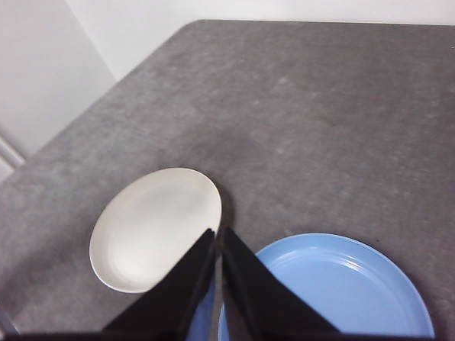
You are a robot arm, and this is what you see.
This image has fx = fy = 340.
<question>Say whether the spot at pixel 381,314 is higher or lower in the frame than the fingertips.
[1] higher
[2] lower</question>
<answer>2</answer>
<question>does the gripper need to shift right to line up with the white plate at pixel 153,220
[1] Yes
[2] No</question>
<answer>2</answer>
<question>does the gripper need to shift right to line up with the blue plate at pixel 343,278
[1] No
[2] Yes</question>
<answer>2</answer>
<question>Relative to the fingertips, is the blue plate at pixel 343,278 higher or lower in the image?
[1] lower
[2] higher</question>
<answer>1</answer>
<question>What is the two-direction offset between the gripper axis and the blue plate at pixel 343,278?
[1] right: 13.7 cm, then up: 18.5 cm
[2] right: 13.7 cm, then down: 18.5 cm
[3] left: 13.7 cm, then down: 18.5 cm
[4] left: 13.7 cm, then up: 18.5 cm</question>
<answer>2</answer>
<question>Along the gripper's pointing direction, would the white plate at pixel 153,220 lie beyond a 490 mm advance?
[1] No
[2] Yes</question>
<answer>1</answer>
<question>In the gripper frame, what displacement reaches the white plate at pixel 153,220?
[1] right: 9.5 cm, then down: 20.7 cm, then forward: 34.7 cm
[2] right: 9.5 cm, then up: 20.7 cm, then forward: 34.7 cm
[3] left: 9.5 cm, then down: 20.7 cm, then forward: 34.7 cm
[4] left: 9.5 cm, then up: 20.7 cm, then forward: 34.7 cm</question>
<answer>3</answer>
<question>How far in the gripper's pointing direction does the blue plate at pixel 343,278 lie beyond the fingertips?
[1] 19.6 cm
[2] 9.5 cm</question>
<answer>1</answer>
